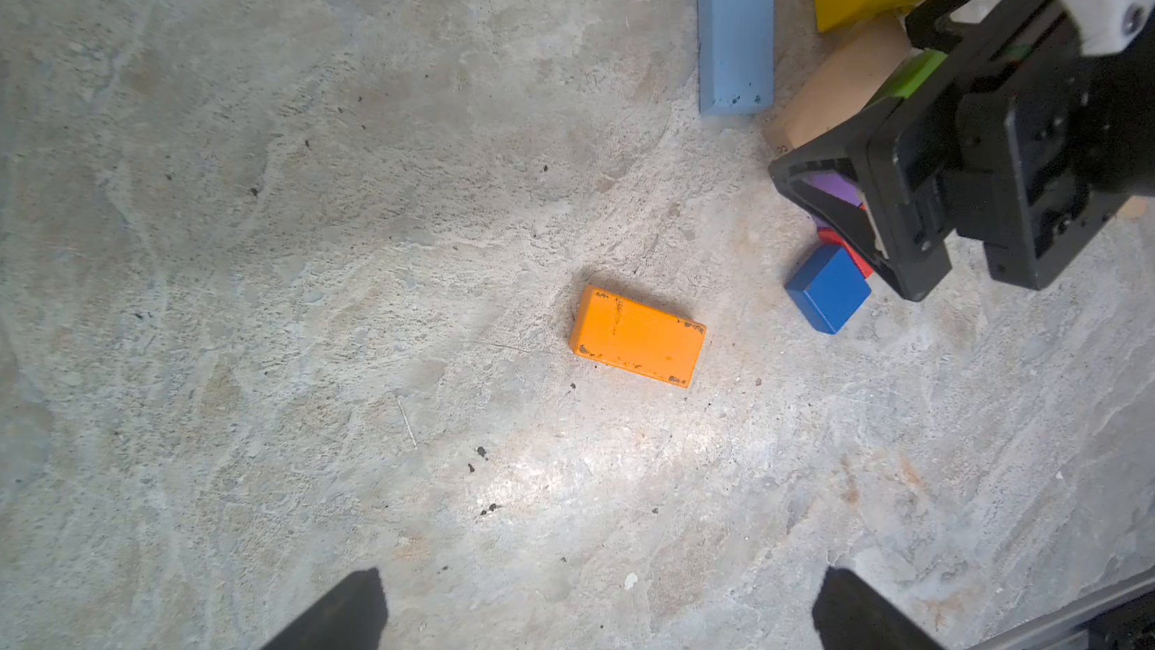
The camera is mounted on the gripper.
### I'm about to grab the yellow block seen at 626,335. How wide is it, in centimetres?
2.8 cm.

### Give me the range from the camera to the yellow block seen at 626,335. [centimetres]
20.5 cm.

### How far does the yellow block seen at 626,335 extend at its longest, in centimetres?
5.9 cm.

